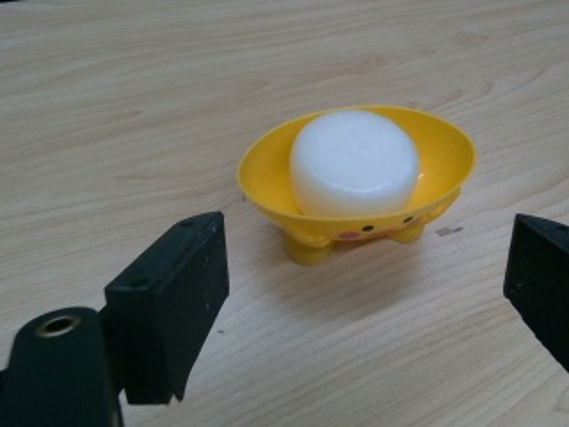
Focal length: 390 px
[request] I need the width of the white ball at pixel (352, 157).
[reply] Approx. 62 mm.
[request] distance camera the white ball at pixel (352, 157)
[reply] Approx. 186 mm.
